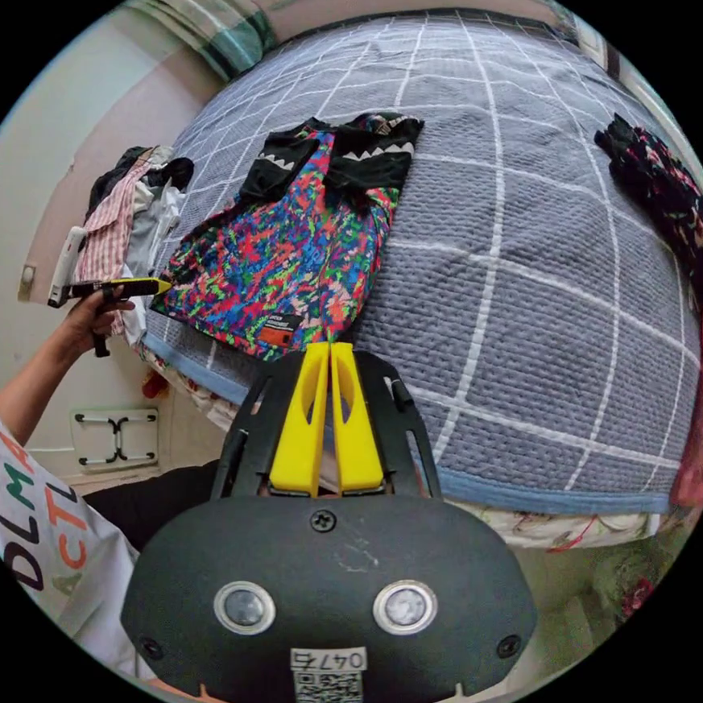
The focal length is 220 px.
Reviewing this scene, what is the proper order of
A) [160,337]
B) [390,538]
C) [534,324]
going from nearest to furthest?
[390,538]
[534,324]
[160,337]

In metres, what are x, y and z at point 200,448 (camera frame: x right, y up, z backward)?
(-0.804, -0.530, -0.982)

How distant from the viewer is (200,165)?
1.335 feet

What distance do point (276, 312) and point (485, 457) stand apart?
10.63 inches

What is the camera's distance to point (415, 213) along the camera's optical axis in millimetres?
220

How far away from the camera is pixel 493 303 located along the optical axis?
19.0 centimetres

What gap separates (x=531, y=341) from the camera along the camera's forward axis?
0.17 m

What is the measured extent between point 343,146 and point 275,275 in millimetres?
211

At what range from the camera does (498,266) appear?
18.8 centimetres

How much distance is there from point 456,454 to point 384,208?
26.1 cm

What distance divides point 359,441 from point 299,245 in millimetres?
262

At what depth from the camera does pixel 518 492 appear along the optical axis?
0.539 feet

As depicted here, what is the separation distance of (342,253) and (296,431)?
20.2 centimetres

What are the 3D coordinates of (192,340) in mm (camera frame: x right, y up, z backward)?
(-264, 18, -318)

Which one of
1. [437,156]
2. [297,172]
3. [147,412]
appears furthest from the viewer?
[147,412]

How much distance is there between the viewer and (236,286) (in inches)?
11.05

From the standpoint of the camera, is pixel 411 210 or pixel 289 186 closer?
pixel 411 210

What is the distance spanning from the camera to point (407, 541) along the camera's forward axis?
41mm

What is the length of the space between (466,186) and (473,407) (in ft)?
0.80

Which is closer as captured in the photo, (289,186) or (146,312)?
(289,186)

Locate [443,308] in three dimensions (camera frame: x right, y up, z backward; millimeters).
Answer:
(89, 41, -205)

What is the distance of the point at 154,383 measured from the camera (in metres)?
1.00

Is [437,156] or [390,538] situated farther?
[437,156]
